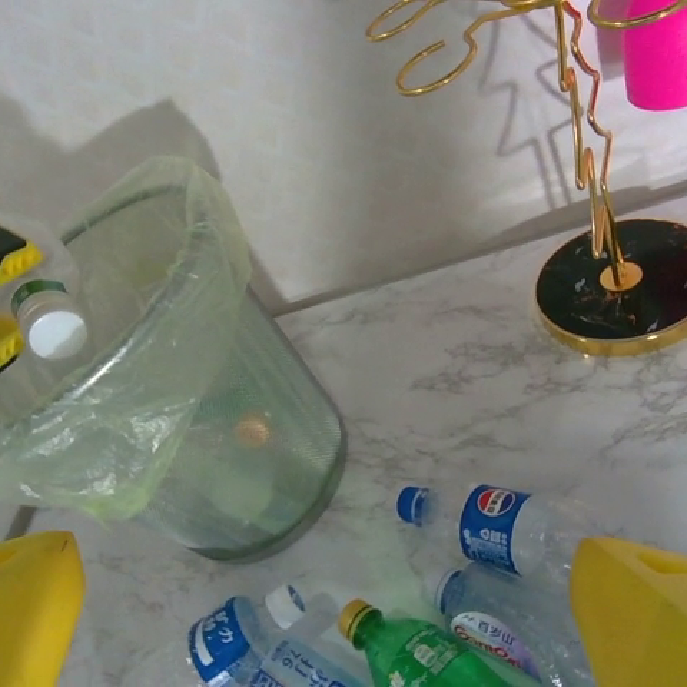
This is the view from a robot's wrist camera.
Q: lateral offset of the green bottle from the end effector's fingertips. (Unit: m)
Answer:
0.055 metres to the right
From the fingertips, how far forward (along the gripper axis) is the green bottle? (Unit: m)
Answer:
~0.180 metres
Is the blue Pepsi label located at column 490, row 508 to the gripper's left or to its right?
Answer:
Right
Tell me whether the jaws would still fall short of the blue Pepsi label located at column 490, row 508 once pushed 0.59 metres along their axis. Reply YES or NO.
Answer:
NO
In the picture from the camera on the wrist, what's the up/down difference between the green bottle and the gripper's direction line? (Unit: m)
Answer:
0.261 metres down
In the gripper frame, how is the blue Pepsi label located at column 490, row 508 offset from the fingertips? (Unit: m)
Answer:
0.116 metres to the right, 0.200 metres down, 0.249 metres forward
